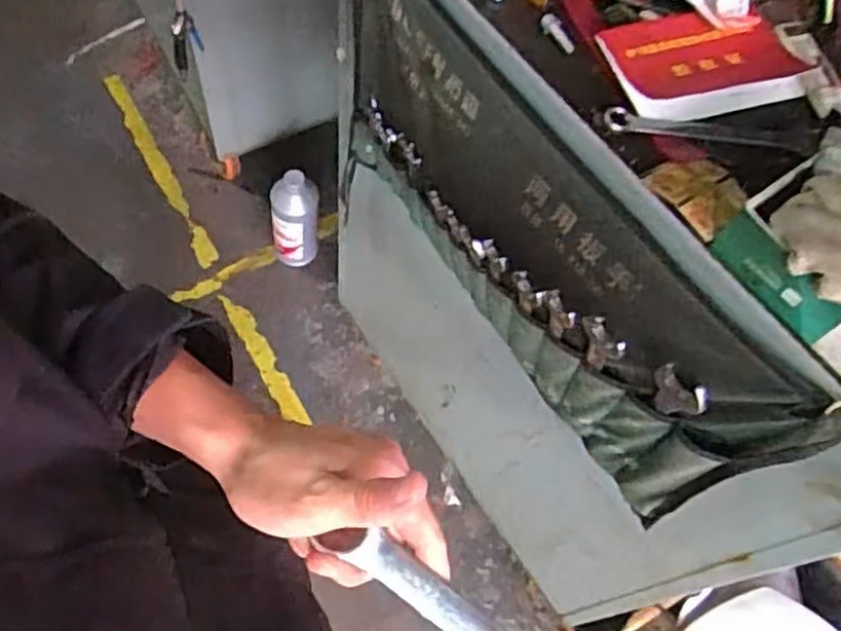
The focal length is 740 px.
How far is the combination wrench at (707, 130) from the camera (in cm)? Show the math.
Edge pixels: (596, 116), (817, 146)
True size across the view ≈ 17.0 cm
Size in the image = √((817 − 596)² + (146 − 116)²) = 223 px
Distance = focal length × true size ÷ size in the image = 740 × 17.0 ÷ 223 = 56.4 cm
